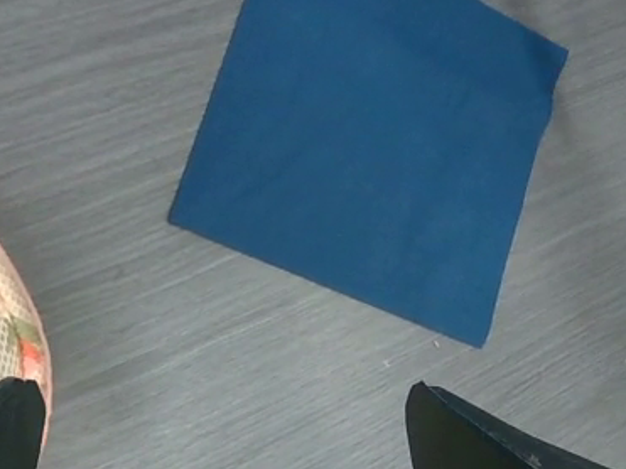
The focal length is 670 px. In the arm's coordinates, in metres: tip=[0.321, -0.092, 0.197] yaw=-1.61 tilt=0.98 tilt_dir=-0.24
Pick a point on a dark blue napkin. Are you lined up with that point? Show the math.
Dark blue napkin: at (377, 117)
Going straight down, the gripper lands at: (116, 376)
Error right in the picture ≈ 0.142 m
Error up in the picture ≈ 0.145 m
Picture right, in the arm's axes = (cos(yaw), sin(yaw)) = (cos(-1.61), sin(-1.61)) = (-0.039, -0.999)
Picture up, in the arm's axes = (-sin(yaw), cos(yaw)) = (0.999, -0.039)
Move = error right × picture right + error up × picture up = 0.142 × (-0.039, -0.999) + 0.145 × (0.999, -0.039) = (0.139, -0.148) m
Target = tip + move = (0.321, -0.092) + (0.139, -0.148) = (0.460, -0.240) m
Distance to move = √(0.139² + (-0.148)²) = 0.203 m
Lined up (within 0.02 m)? 0.203 ≥ 0.02, so no
